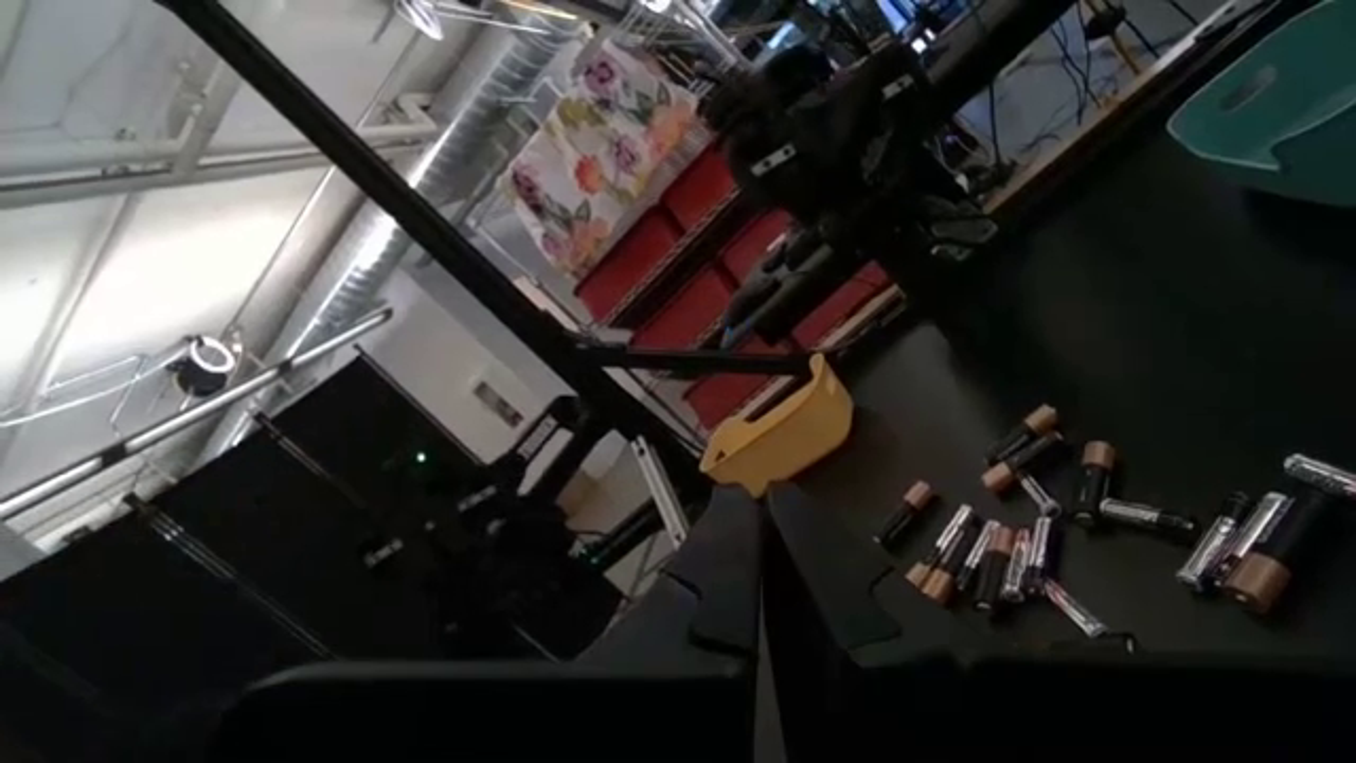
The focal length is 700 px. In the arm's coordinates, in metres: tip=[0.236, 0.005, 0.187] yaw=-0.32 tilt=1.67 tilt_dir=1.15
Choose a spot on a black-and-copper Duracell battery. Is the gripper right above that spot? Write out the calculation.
Black-and-copper Duracell battery: at (1098, 454)
Going straight down, the gripper lands: below the picture
Offset right in the picture ≈ 0.094 m
Offset up in the picture ≈ 0.230 m
Picture right, in the arm's axes = (cos(yaw), sin(yaw)) = (cos(-0.32), sin(-0.32)) = (0.949, -0.315)
Picture up, in the arm's axes = (-sin(yaw), cos(yaw)) = (0.315, 0.949)
Move = offset right * picture right + offset up * picture up = 0.094 * (0.949, -0.315) + 0.230 * (0.315, 0.949) = (0.162, 0.189) m
Goal = tip + move = (0.236, 0.005) + (0.162, 0.189) = (0.398, 0.194) m
Distance to move = sqrt(0.162^2 + 0.189^2) = 0.249 m
Lined up (within 0.02 m)? 0.249 >= 0.02, so no
